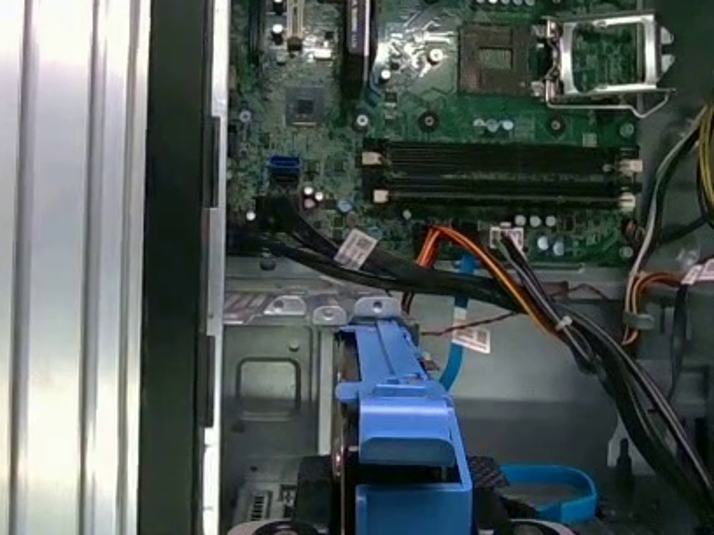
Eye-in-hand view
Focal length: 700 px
**Question:** quick q: the blue bracket at (401, 444) farther from cam than the surface at (51, 91)? True or false?
**Answer:** false

**Question:** What's the distance to the surface at (681, 434) from the camera position? (in centimetres) Number only.
**Answer:** 31.6

**Question:** Range to the surface at (391, 182)? (in centimetres) Number only.
**Answer:** 38.3

**Question:** What's the depth to the surface at (14, 278)? (in centimetres) Number only.
**Answer:** 40.2

